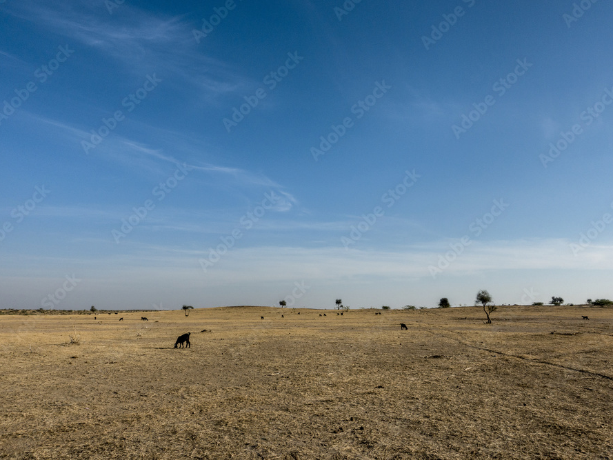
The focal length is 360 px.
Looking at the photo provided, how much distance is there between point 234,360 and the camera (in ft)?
62.1

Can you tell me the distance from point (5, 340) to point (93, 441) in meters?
26.0

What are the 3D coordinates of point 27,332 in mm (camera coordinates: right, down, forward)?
(-27783, 10286, 35157)

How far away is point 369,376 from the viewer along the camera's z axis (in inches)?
563

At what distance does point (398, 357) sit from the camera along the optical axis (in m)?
19.2

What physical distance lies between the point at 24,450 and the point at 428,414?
30.6ft

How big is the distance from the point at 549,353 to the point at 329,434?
1745 centimetres

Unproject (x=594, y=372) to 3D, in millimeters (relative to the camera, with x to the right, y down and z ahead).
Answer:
(11586, 5810, 14496)

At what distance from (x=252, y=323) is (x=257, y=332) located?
17354 mm

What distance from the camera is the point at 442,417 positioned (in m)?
9.15

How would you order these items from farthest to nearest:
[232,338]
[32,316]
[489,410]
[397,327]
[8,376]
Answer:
[32,316] → [397,327] → [232,338] → [8,376] → [489,410]

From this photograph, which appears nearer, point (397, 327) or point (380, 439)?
point (380, 439)

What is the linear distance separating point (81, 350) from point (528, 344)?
2898cm

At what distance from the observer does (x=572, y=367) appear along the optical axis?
51.4ft

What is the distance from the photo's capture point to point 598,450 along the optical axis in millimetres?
7141

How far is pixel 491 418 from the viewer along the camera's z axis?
903 centimetres

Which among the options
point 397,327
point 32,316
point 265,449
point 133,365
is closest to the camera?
point 265,449

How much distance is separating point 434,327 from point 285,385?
104ft

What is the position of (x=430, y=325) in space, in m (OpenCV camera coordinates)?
(15.13, 11.87, 43.69)

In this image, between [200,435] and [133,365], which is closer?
[200,435]

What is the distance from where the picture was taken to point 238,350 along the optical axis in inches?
898

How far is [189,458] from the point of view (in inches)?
272

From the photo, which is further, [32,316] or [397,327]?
[32,316]
